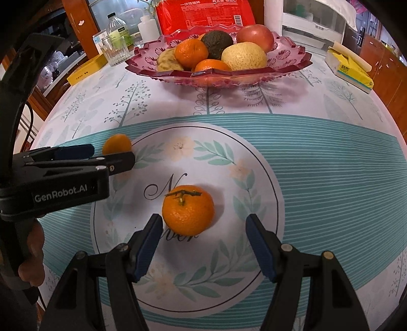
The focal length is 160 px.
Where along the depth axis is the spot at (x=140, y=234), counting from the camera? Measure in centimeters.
8.7
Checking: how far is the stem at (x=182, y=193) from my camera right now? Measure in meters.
0.106
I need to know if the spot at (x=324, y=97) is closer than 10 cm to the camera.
nope
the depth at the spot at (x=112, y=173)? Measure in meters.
0.115
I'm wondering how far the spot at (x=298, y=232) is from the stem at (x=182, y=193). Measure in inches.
4.3
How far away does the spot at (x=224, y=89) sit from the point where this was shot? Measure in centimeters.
20.2
